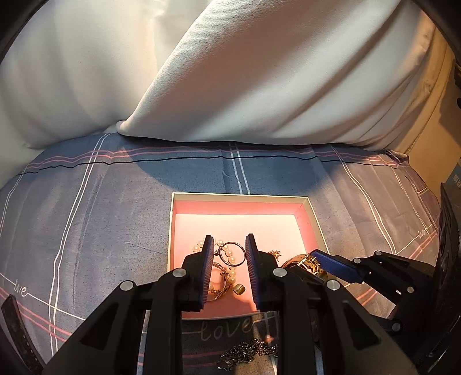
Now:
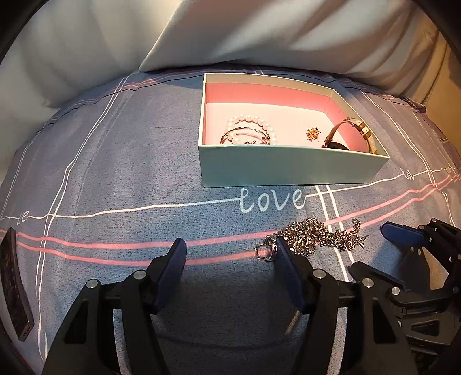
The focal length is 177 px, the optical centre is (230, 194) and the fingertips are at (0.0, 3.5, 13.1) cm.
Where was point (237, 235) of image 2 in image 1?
[198, 354]
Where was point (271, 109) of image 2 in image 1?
[238, 220]
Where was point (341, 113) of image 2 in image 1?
[308, 225]
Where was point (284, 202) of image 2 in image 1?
[234, 330]
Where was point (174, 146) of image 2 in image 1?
[147, 274]
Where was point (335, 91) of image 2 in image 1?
[308, 198]
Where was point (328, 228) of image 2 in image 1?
[268, 344]
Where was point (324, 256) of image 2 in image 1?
[261, 361]
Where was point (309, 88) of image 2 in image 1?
[281, 200]
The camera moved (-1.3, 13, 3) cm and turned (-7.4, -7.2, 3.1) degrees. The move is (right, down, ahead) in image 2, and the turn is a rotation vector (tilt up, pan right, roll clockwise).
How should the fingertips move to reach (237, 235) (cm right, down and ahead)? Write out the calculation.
In image 1: (198, 354)
Lens distortion: too large to triangulate
Depth by eye ≈ 13.0 cm
Right of the camera = (x − centre x) × depth ÷ focal length = (237 − 230) × 13.0 ÷ 177 = 0.5 cm
Down from the camera = (y − centre y) × depth ÷ focal length = (235 − 194) × 13.0 ÷ 177 = 3.0 cm
Offset = (right, down, depth) − fingertips = (0.5, 3.0, 13.0) − (0.0, 3.5, 13.1) = (0.5, -0.5, -0.1) cm
Between the fingers? yes
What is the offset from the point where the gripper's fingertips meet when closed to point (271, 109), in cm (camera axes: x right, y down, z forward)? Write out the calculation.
In image 1: (238, 220)
Lens distortion: too large to triangulate
Depth by eye ≈ 23.1 cm
Right of the camera ≈ 6.0 cm
Down from the camera ≈ -12.3 cm
Offset = (right, down, depth) − fingertips = (6.0, -12.3, 23.1) − (0.0, 3.5, 13.1) = (6.0, -15.8, 10.0) cm
Between the fingers? no
